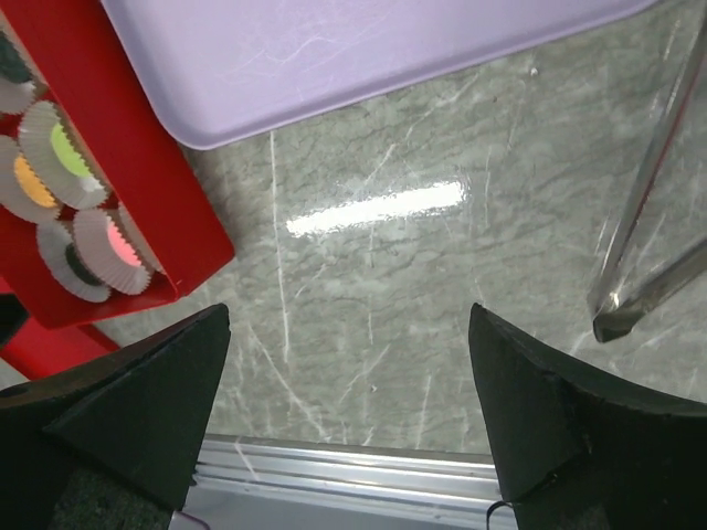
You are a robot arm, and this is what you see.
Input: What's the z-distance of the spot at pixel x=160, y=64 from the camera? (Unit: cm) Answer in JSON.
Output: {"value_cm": 28.4}
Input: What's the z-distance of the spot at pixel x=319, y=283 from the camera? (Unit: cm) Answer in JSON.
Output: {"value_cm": 33.3}
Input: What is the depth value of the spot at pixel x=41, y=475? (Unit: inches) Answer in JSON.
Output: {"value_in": 2.5}
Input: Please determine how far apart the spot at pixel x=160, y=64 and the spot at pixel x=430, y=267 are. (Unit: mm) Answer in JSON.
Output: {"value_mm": 224}
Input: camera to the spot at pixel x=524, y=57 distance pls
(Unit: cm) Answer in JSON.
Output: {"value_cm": 21.4}
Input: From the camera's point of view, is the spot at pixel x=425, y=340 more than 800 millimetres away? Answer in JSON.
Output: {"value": false}
